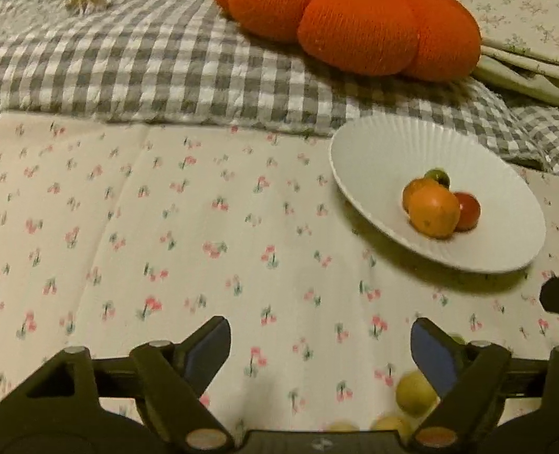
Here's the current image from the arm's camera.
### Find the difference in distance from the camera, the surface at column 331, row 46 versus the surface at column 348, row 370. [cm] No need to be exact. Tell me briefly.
Just about 14 centimeters.

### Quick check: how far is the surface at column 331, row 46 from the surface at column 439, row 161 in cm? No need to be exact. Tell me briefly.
About 17 centimeters apart.

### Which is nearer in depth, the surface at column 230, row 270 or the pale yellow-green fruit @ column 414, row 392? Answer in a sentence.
Pretty sure it's the pale yellow-green fruit @ column 414, row 392.

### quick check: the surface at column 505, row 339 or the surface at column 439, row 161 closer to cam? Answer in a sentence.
Pretty sure it's the surface at column 505, row 339.

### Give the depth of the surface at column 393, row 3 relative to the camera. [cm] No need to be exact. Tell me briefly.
Approximately 36 centimeters.

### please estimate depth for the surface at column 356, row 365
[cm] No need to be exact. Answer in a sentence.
It's 23 centimeters away.

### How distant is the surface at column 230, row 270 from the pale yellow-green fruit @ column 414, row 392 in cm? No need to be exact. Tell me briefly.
15 centimeters or so.

